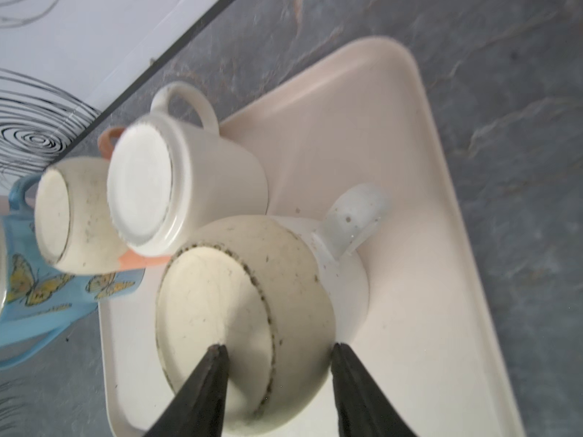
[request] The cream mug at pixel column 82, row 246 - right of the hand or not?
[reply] Nope
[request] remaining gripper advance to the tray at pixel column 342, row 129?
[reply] Something like 11.1 cm.
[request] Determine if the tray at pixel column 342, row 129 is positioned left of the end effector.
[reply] Nope
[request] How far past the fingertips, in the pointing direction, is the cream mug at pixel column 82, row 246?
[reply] 7.8 cm from the fingertips.
